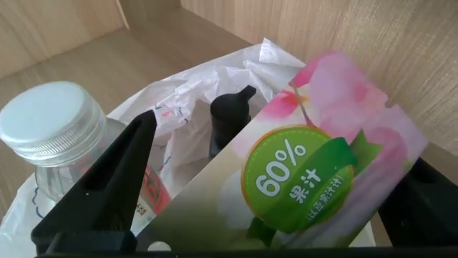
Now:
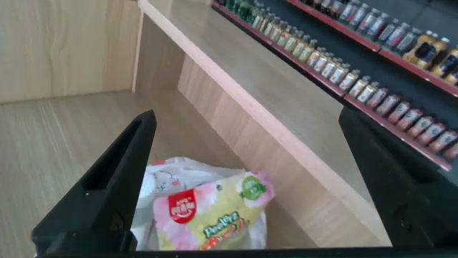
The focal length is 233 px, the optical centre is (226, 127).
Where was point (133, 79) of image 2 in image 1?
[122, 11]
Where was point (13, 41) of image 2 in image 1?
out of view
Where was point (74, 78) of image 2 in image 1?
[47, 30]
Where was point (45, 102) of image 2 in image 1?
[29, 71]
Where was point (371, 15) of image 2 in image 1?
out of view
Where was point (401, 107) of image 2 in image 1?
out of view
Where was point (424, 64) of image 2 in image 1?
out of view
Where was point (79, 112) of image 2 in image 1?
[68, 69]
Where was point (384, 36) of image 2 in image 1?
out of view
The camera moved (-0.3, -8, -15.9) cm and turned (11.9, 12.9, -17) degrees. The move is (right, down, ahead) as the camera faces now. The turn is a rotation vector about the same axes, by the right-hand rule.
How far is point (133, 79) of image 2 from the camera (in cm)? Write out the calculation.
In image 1: (122, 11)
Lens distortion: small
Without the rotation = (122, 11) rotated by (-11.9, -12.9, 17) degrees = (100, 24)
Parallax in y = 24 − 79 = -55 px
Pixels from centre = 24 − 127 = -103 px
Depth = (focal length × move down − pixels from centre × move ahead) / parallax = (233 × (-8) − (-103) × (-15.9)) / (-55) = (-1864 − 1637.7) / (-55) = -3501.7 / (-55) = 63.7 cm
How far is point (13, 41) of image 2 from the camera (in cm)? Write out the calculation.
In image 1: out of view, so can't triangulate
Depth by eye ≈ 42.2 cm
